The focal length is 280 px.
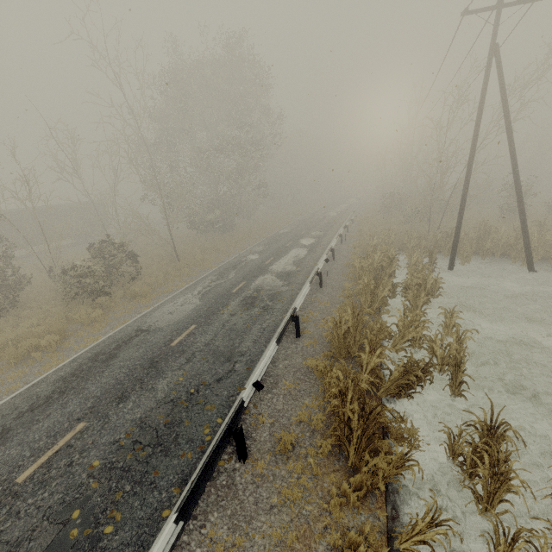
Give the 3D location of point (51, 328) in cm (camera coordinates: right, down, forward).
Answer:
(-974, 226, 1197)

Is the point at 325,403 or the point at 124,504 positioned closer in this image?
the point at 124,504

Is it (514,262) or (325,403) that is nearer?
(325,403)

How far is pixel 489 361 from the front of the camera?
9.05 m

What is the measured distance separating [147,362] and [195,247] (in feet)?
63.8

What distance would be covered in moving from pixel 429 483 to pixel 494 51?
17.4m

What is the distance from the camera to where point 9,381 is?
966 cm

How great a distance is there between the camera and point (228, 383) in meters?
8.18

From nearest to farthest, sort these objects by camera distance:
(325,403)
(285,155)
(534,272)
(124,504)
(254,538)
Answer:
(254,538) → (124,504) → (325,403) → (534,272) → (285,155)

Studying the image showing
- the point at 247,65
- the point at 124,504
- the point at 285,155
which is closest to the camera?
the point at 124,504

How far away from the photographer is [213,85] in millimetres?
24938

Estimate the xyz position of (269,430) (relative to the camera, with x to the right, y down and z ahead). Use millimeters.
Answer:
(-158, 3775, 6730)

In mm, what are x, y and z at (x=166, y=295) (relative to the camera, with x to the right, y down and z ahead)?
(-6374, 1134, 16125)

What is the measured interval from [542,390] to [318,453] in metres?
6.84

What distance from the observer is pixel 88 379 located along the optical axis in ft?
29.1

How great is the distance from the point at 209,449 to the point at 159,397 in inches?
96.5

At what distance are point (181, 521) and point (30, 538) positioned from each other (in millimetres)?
2827

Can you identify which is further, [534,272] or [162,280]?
[162,280]

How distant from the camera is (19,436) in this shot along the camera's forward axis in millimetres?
6949

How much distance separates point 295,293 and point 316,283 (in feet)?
6.57

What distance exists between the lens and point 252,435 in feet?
21.7
